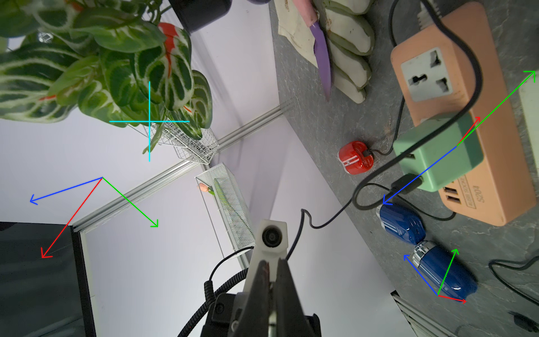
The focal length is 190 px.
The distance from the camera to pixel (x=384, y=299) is 59.9 centimeters.
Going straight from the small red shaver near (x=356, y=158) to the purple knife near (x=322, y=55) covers 16.6 centimeters.
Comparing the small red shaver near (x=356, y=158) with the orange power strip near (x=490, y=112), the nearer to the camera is the orange power strip.
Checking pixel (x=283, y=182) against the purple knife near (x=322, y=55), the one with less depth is the purple knife near (x=322, y=55).
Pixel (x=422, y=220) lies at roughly 28.7 centimeters from the camera.
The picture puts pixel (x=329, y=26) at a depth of 25.9 centimeters.
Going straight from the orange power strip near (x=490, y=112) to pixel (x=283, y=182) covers 62.6 centimeters.
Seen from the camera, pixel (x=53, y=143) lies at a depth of 47.6 centimeters.
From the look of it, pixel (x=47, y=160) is 50.5 centimeters from the camera.
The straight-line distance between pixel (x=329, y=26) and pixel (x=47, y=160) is 74.3 centimeters.
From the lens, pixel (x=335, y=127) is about 40.8 centimeters away.
